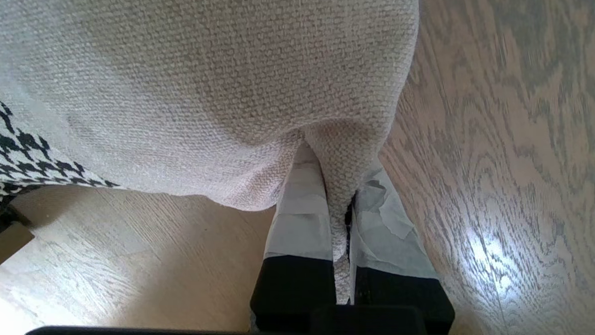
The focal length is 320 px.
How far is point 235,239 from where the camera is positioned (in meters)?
0.482

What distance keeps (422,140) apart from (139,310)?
2.374 ft

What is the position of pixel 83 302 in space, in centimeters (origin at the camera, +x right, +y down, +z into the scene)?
(-52.8, 33.2, 79.6)

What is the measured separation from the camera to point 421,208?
14.14 inches

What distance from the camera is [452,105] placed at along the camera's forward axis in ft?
0.930

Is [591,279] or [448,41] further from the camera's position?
[591,279]

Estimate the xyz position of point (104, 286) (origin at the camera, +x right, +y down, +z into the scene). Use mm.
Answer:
(-421, 257, 704)

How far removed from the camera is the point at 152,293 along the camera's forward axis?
2.176 ft

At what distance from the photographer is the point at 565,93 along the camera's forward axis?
252 mm

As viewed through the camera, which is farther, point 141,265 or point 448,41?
point 141,265

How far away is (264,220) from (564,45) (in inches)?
14.01

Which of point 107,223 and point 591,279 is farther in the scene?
point 107,223

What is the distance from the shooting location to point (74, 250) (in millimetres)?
645

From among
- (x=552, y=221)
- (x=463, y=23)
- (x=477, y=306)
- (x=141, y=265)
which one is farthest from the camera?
(x=141, y=265)

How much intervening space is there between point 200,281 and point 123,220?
0.560 ft

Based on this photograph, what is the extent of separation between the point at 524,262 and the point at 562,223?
0.069 metres

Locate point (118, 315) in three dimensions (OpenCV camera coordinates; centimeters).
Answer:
(-43.1, 35.4, 77.7)

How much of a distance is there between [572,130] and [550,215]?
0.323 ft

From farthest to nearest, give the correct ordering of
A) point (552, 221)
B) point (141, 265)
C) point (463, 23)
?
point (141, 265) → point (552, 221) → point (463, 23)

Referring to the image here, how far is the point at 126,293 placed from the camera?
694mm

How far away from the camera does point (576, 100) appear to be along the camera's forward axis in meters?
0.252

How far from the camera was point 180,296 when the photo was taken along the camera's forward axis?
638 mm

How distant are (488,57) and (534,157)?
4.27 inches
